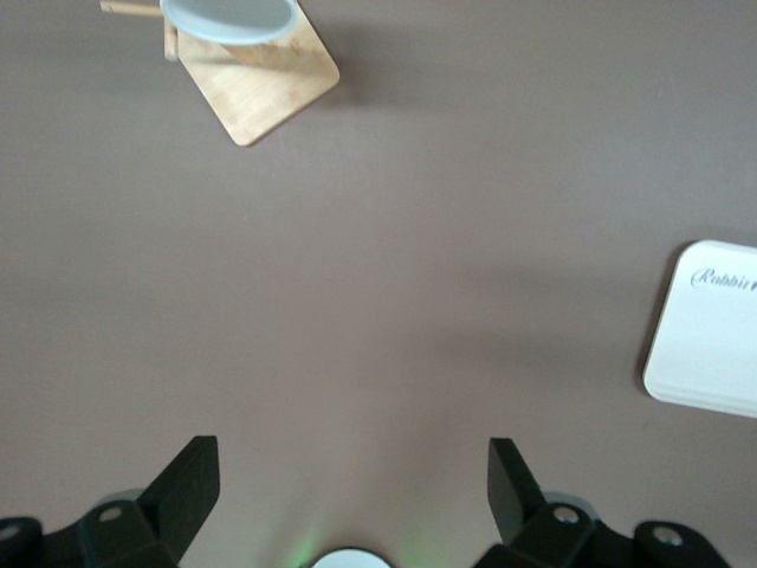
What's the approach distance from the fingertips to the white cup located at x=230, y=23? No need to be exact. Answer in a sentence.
Depth-wise, along the approach, the white cup located at x=230, y=23 lies in front of the fingers by 22 cm.
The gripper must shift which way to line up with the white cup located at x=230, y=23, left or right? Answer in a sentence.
For alignment with the white cup located at x=230, y=23, the direction of travel is left.
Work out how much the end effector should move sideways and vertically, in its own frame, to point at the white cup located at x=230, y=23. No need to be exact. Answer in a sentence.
To center the white cup located at x=230, y=23 on the tool axis, the gripper moves 11 cm left and 25 cm up.
